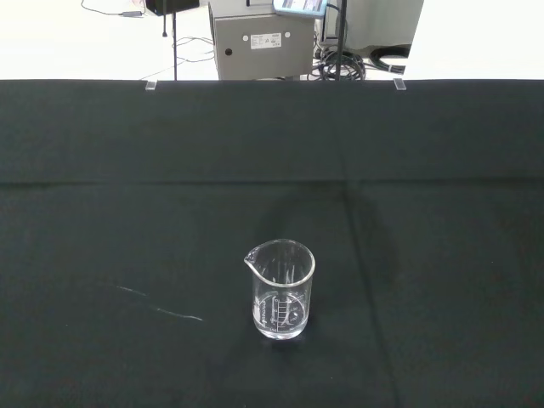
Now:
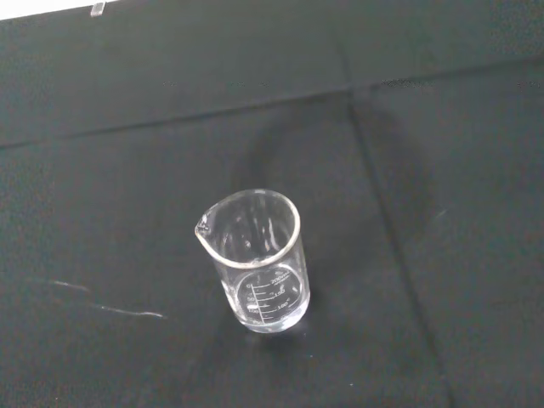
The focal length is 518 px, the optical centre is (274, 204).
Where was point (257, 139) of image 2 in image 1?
[275, 206]
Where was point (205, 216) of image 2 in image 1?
[251, 252]
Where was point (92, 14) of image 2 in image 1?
[146, 88]
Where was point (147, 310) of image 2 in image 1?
[191, 315]
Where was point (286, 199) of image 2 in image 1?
[307, 249]
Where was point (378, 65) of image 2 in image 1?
[366, 166]
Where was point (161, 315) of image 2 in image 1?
[201, 319]
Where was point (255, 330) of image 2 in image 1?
[269, 336]
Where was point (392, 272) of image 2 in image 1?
[365, 310]
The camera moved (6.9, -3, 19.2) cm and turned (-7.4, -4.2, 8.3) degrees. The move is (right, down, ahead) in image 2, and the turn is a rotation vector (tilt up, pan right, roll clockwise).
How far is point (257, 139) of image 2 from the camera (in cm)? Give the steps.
Same point in image 1: (275, 206)
Lens distortion: small
With the camera's turn undone = (275, 206) rotated by (7.4, 4.2, -8.3) degrees = (309, 136)
Shift in x = 309 - 257 = 52 px
Pixels from centre = 309 - 274 = 35 px
Depth = (focal length * move right - pixels from centre * move ahead) / shift = (518 * 6.9 - 35 * 19.2) / 52 = (3574.2 - 672) / 52 = 2902.2 / 52 = 55.8 cm
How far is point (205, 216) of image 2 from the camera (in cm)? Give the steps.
Same point in image 1: (251, 252)
Lens distortion: small
With the camera's turn undone = (251, 252) rotated by (7.4, 4.2, -8.3) degrees = (291, 185)
Shift in x = 291 - 205 = 86 px
Pixels from centre = 291 - 274 = 17 px
Depth = (focal length * move right - pixels from centre * move ahead) / shift = (518 * 6.9 - 17 * 19.2) / 86 = (3574.2 - 326.4) / 86 = 3247.8 / 86 = 37.8 cm
